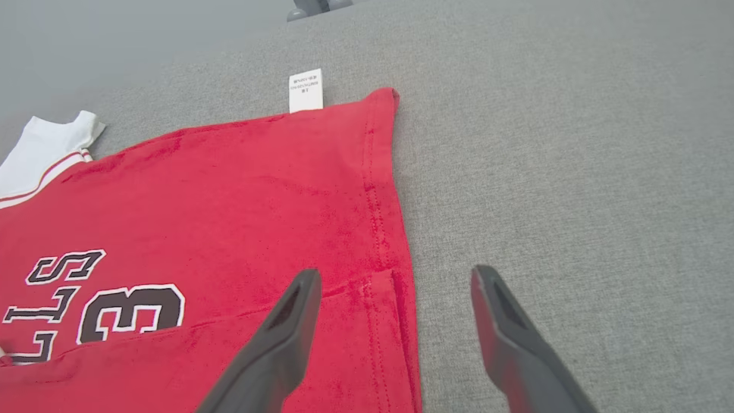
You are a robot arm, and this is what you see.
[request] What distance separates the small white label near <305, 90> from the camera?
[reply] around 0.294m
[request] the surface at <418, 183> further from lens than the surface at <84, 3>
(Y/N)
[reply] N
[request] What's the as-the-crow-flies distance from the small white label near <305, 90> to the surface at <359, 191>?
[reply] around 0.113m
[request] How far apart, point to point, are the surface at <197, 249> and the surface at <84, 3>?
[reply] around 0.625m
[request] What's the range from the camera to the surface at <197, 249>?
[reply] around 0.242m
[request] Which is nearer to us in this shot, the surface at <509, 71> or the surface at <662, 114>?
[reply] the surface at <662, 114>
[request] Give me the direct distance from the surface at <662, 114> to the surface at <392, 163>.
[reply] around 0.162m
